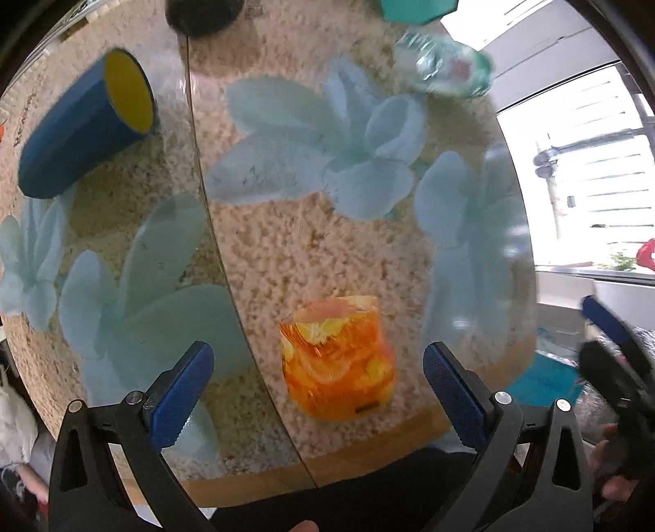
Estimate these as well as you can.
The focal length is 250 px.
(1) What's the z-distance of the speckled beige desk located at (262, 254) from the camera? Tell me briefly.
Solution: Roughly 158 mm.
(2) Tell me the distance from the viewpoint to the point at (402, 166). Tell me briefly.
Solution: Estimated at 175 mm.
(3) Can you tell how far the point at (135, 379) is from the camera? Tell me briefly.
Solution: It's 142 mm away.
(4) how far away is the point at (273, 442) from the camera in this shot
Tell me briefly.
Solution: Depth: 169 mm.
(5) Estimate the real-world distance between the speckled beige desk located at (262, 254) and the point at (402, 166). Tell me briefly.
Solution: ~123 mm
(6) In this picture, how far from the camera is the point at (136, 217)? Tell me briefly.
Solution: Roughly 136 mm.
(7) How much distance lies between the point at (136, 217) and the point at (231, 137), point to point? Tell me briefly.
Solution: Estimated: 86 mm.
